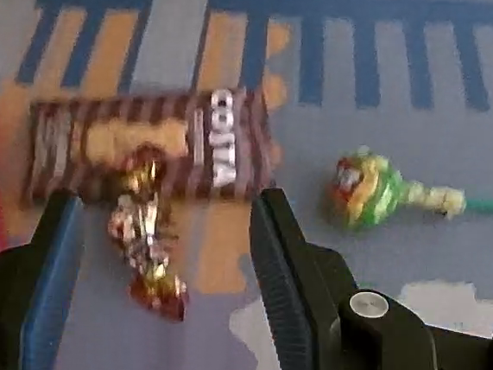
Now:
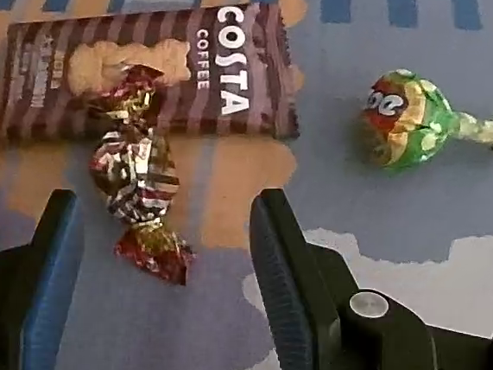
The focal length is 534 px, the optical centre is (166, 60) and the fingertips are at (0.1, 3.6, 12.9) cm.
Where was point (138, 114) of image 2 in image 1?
[146, 185]
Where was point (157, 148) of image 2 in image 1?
[161, 210]
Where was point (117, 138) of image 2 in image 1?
[129, 204]
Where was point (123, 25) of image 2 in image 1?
[131, 105]
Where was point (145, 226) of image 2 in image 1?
[151, 274]
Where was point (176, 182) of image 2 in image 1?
[176, 238]
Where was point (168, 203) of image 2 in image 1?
[170, 255]
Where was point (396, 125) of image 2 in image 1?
[353, 196]
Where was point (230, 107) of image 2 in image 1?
[221, 178]
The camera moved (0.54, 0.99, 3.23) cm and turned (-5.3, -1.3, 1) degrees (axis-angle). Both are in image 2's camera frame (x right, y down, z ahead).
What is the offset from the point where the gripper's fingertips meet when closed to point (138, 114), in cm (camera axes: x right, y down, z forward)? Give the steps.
Match in image 1: (146, 185)
Lens distortion: small
With the camera's turn undone = (146, 185) rotated by (5.3, 1.3, -1) degrees = (160, 134)
Disparity in x = 160 - 138 = 22 px
Pixels from centre = 160 - 166 = -6 px
Depth = (focal length × move right - pixels from centre × move ahead) / disparity = (534 × 0.54 - (-6) × 3.23) / 22 = (288.36 - (-19.38)) / 22 = 307.74 / 22 = 14.0 cm
Right of the camera = (x - centre x) × depth / focal length = (138 - 166) × 14.0 / 534 = -0.7 cm
Down from the camera = (y - centre y) × depth / focal length = (114 - 60) × 14.0 / 534 = 1.4 cm
From the fingertips = (right, down, depth) - fingertips = (-0.7, 1.4, 14.0) - (0.1, 3.6, 12.9) = (-0.8, -2.2, 1.1) cm
Between the fingers? no
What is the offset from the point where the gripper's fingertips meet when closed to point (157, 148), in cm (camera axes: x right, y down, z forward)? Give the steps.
Match in image 1: (161, 210)
Lens distortion: small
With the camera's turn undone = (161, 210) rotated by (5.3, 1.3, -1) degrees = (175, 158)
Disparity in x = 175 - 157 = 18 px
Pixels from centre = 175 - 166 = 9 px
Depth = (focal length × move right - pixels from centre × move ahead) / disparity = (534 × 0.54 - 9 × 3.23) / 18 = (288.36 - 29.07) / 18 = 259.29 / 18 = 14.4 cm
Right of the camera = (x - centre x) × depth / focal length = (157 - 166) × 14.4 / 534 = -0.2 cm
Down from the camera = (y - centre y) × depth / focal length = (148 - 60) × 14.4 / 534 = 2.4 cm
From the fingertips = (right, down, depth) - fingertips = (-0.2, 2.4, 14.4) - (0.1, 3.6, 12.9) = (-0.3, -1.2, 1.5) cm
Between the fingers? no
